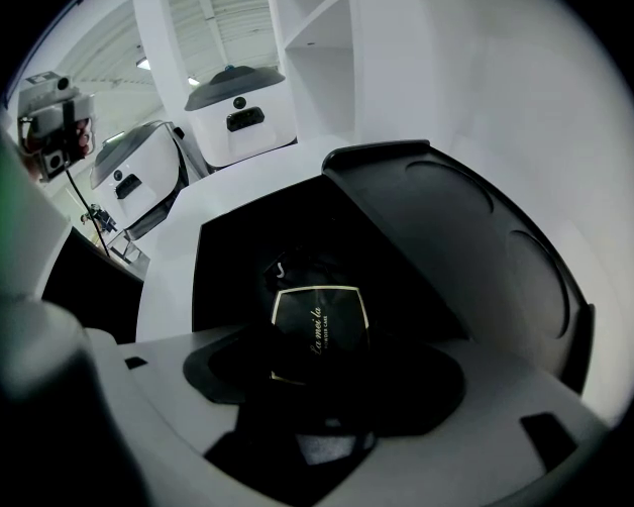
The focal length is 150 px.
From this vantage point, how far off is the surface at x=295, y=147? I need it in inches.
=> around 14.0 inches
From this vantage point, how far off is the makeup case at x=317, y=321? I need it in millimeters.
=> around 97 millimeters
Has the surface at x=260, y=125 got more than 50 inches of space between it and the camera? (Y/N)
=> N
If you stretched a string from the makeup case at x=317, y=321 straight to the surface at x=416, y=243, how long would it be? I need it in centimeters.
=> around 7.7 centimeters
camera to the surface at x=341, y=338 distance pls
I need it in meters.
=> around 0.091 meters
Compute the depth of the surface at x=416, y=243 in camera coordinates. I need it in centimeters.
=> around 7.1 centimeters
